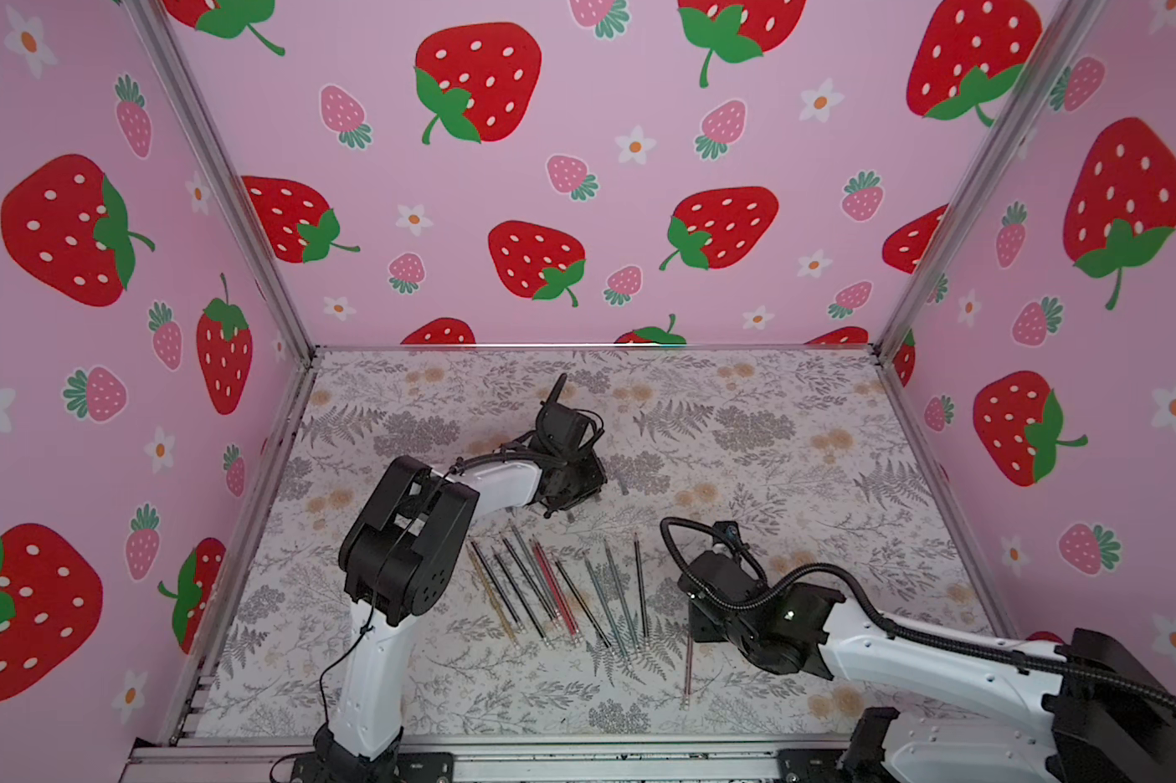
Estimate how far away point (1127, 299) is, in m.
0.741
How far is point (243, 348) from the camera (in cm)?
106.6
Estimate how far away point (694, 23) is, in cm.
81.9
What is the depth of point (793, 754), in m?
0.773
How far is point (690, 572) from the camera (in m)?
0.651
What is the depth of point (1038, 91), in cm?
86.0
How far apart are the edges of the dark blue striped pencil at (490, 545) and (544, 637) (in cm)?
16.5
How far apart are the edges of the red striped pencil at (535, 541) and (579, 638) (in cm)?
16.3
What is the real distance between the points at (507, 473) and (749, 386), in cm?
65.8
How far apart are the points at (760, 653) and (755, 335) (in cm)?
77.8
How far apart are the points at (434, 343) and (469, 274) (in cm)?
19.4
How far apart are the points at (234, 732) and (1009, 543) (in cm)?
114.1
